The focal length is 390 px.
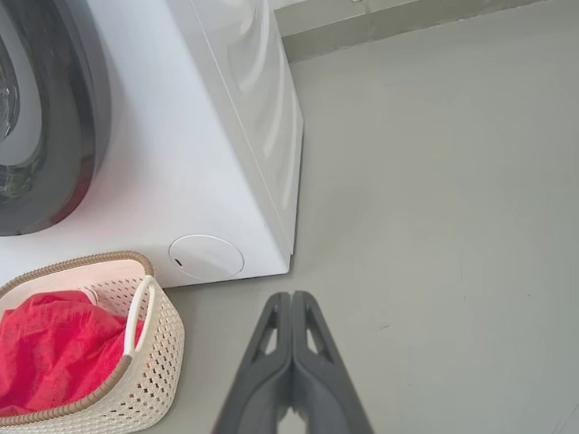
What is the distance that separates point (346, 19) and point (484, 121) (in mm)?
452

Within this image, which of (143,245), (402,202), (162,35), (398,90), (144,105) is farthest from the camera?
(398,90)

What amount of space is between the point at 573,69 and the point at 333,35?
50.4 centimetres

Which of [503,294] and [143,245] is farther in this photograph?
[143,245]

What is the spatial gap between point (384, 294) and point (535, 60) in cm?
58.8

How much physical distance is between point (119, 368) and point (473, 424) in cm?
34.3

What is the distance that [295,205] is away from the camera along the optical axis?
24.39 inches

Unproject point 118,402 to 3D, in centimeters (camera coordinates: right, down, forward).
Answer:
(-17.0, 18.5, 37.0)

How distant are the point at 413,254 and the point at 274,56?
373 millimetres

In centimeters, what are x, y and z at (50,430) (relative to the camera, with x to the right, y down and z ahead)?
(-24.7, 22.1, 37.6)

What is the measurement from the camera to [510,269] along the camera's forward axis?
0.460m

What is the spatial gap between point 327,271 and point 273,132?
21.0cm

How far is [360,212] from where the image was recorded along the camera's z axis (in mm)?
601

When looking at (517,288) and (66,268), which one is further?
(66,268)

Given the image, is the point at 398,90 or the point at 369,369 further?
the point at 398,90

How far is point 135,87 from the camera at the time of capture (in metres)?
0.350

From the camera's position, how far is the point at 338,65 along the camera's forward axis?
0.954 m

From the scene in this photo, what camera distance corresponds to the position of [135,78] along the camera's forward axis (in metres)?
0.343

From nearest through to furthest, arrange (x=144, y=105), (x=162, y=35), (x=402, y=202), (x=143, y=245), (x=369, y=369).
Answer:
(x=162, y=35) < (x=144, y=105) < (x=369, y=369) < (x=143, y=245) < (x=402, y=202)

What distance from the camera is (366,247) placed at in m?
0.547

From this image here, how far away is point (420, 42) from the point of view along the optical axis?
922 millimetres

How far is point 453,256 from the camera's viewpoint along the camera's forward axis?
496mm

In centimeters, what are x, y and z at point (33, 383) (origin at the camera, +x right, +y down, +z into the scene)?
(-30.1, 19.6, 43.2)
